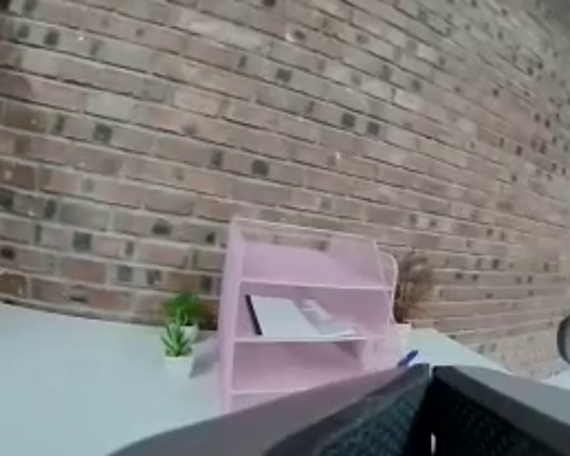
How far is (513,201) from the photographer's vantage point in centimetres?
104.8

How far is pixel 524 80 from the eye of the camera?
3.246 feet

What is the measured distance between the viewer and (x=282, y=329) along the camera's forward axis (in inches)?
19.11

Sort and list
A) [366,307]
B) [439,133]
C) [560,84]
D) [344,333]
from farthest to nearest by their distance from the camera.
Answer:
1. [560,84]
2. [439,133]
3. [366,307]
4. [344,333]

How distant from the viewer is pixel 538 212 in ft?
3.591

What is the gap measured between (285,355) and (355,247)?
23.4 cm

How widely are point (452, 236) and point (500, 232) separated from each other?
0.253 metres

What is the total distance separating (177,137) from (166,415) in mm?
544

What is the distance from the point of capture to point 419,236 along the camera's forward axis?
3.132 feet

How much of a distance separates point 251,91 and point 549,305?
5.012 ft

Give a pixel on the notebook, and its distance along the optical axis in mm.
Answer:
(298, 318), 534 mm

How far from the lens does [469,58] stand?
2.995ft

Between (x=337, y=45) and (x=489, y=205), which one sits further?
(x=489, y=205)

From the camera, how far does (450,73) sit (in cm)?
90.3

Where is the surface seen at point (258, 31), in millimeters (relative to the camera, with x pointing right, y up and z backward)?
(-91, 467, -767)

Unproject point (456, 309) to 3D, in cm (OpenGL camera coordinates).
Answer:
(57.7, -30.0, -103.7)

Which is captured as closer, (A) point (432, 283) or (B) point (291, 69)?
(B) point (291, 69)

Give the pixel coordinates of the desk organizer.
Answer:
[307,272]

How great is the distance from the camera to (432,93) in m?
0.899
